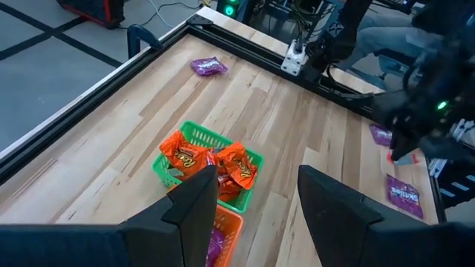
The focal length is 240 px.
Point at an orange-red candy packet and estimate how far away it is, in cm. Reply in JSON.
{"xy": [190, 156], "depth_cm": 37.4}
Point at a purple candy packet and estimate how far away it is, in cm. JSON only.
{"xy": [381, 134], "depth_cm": 63.3}
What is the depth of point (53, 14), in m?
1.889
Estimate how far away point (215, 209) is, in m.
0.098
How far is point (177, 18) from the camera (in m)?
2.341
